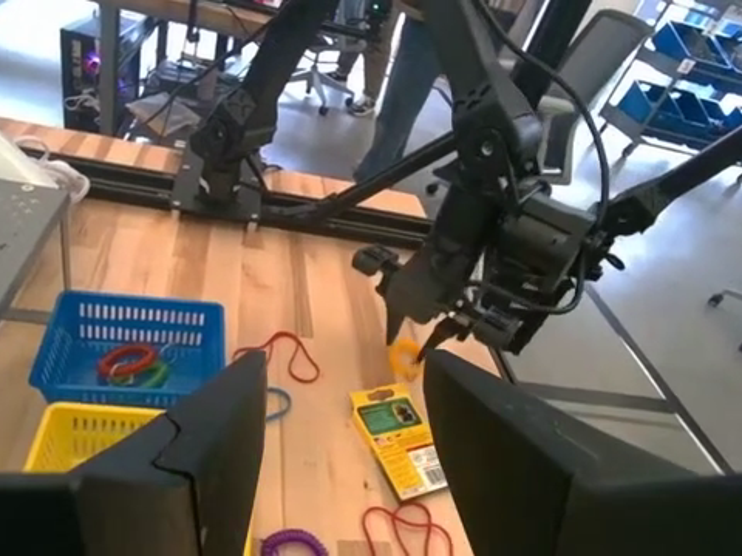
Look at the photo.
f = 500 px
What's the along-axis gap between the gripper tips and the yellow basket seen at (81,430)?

8.9 in.

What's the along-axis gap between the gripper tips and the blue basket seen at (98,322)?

13.5 in.

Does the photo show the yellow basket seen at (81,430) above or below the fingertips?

Below.

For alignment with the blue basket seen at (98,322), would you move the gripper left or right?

Left.

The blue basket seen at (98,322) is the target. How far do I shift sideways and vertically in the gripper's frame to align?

Left: 8.4 in, down: 5.7 in.

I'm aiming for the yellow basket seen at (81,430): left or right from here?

Left.

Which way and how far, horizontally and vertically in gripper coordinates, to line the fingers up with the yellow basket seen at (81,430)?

Left: 7.3 in, down: 7.2 in.

